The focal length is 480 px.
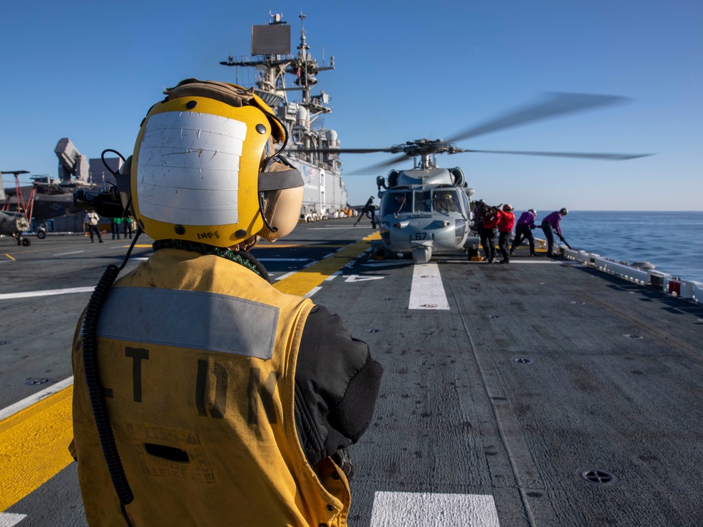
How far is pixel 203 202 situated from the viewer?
1.41 meters

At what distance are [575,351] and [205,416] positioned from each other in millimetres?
4765

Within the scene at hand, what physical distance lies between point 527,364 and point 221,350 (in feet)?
13.4

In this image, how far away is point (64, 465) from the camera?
297 centimetres

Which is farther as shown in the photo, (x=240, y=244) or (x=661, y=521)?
(x=661, y=521)

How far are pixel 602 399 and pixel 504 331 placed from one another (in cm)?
206

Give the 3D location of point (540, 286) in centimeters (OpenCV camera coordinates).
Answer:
(363, 43, 916)

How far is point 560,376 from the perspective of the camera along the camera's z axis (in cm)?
434

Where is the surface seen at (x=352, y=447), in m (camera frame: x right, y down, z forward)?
(0.01, 1.20, 3.11)

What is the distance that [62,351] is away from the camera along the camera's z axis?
5.16 metres

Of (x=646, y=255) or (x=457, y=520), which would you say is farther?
(x=646, y=255)

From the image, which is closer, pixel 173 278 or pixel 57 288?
pixel 173 278

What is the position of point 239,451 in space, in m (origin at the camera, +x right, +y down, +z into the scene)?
(-0.28, 0.48, 1.21)

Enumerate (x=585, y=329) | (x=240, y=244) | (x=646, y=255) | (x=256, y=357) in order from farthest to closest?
(x=646, y=255), (x=585, y=329), (x=240, y=244), (x=256, y=357)

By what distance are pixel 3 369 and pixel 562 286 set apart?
28.5ft

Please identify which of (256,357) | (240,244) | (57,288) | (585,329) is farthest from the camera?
(57,288)

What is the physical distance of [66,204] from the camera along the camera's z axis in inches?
1129

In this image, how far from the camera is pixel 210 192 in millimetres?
1404

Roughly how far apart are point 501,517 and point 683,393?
8.16 feet

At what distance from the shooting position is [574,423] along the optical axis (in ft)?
11.3

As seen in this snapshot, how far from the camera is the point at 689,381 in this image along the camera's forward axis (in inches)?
165

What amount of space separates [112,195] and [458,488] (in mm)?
2299

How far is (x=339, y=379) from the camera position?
127cm
